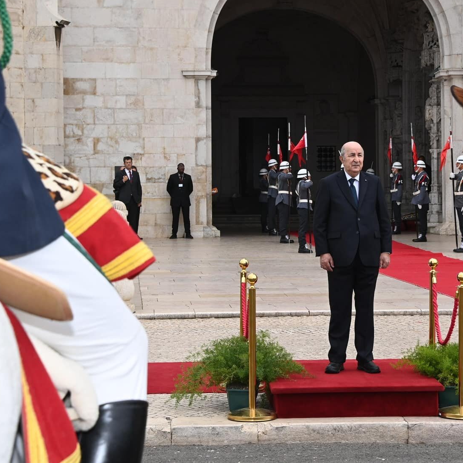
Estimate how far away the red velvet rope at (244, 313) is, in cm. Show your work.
Endpoints: (244, 282), (244, 338)
Real span ~ 37.6 cm
Span in the image = 338 - 282 = 56 px
Focal length ~ 1030 px
Distance from the camera = focal length * real span / span in the image = 1030 * 37.6 / 56 = 691.6 cm
